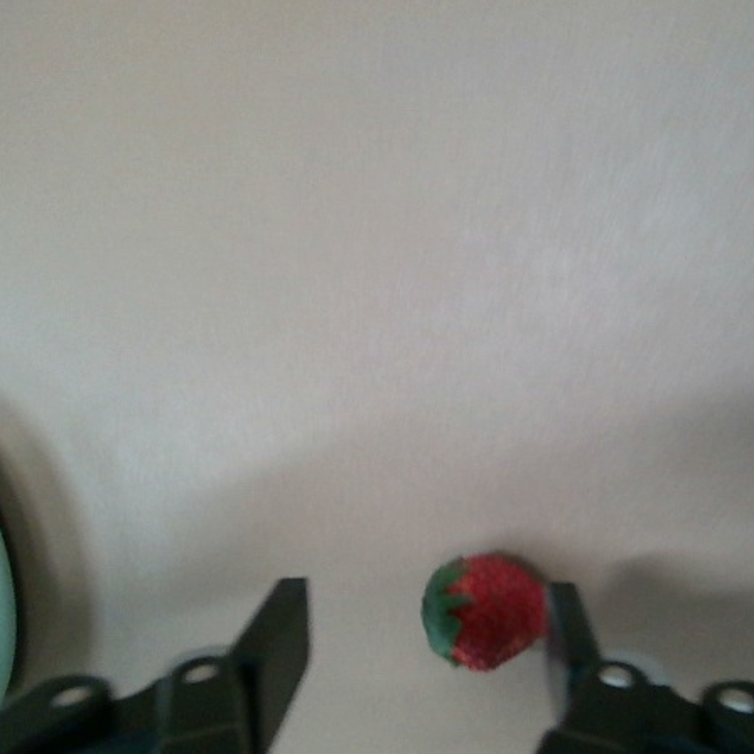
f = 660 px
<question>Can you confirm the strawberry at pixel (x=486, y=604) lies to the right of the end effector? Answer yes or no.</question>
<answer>Yes.</answer>
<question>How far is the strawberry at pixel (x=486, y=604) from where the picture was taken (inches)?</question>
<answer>Around 7.3 inches.</answer>
